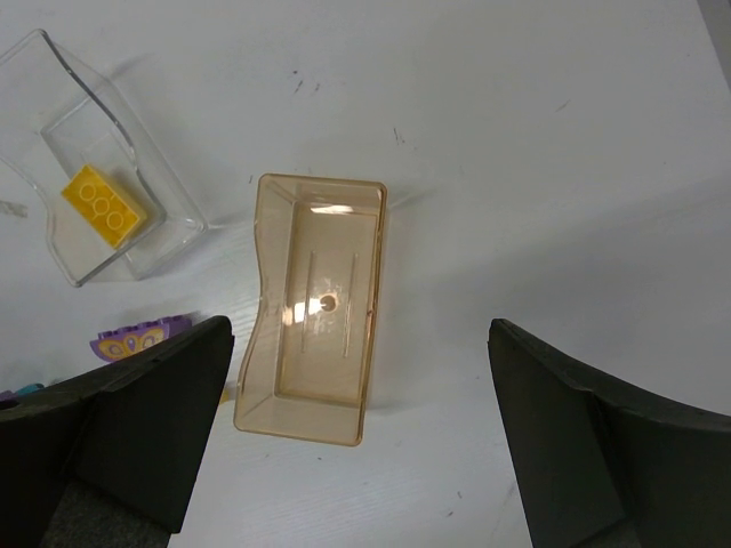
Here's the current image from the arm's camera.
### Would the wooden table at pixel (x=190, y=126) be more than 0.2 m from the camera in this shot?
no wooden table visible

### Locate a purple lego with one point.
(x=137, y=339)

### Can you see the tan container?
yes

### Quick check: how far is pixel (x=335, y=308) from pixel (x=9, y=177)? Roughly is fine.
0.29 m

